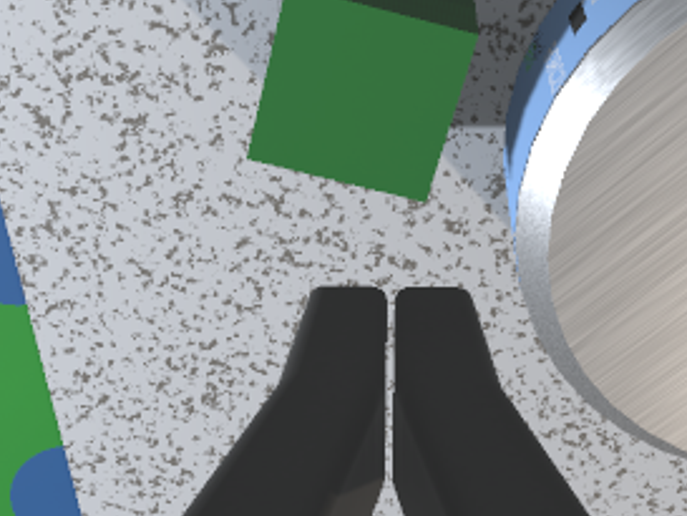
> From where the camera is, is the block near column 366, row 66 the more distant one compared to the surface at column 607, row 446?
No.
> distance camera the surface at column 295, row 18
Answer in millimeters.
Approx. 157 mm.
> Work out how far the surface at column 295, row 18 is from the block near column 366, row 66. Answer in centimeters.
Approx. 1.1 cm.
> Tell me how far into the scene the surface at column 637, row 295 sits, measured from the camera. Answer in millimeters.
Approx. 163 mm.
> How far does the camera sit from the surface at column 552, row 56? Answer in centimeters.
Approx. 16.3 cm.
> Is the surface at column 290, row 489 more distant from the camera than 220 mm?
No.
